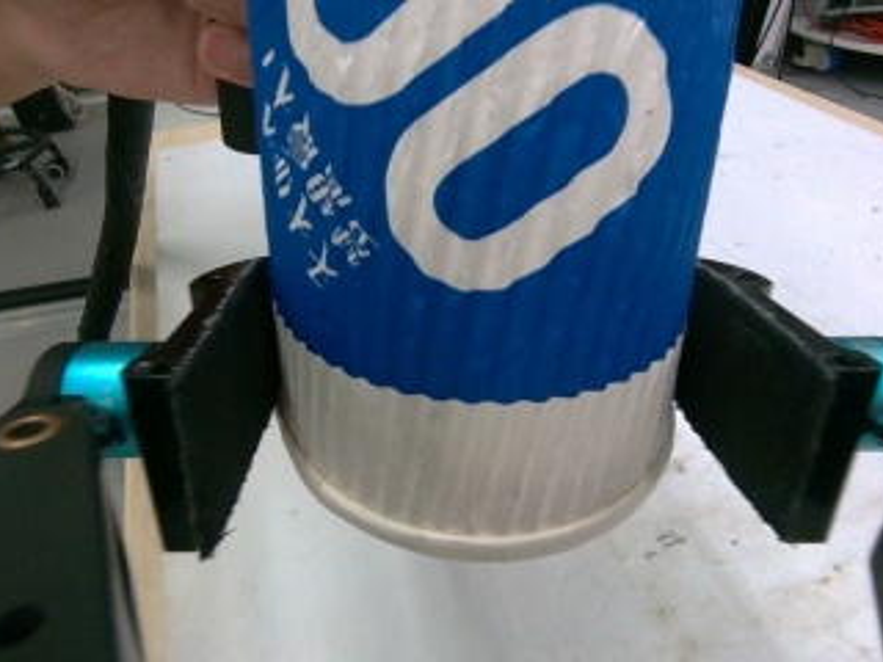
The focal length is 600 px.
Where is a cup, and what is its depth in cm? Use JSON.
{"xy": [487, 131], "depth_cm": 6.9}
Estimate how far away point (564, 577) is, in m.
0.193
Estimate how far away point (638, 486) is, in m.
0.098
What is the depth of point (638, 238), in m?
0.077
